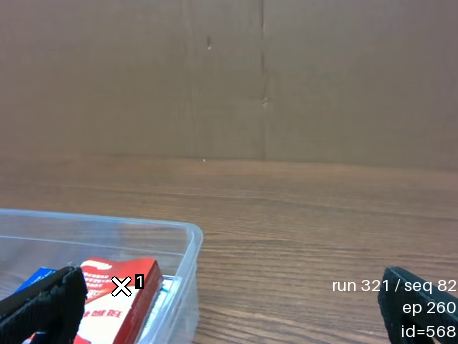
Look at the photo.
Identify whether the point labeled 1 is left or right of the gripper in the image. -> That's left.
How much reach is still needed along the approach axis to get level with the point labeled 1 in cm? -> The point labeled 1: 11.6 cm.
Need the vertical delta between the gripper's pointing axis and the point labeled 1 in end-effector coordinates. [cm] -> You need 11.7 cm down.
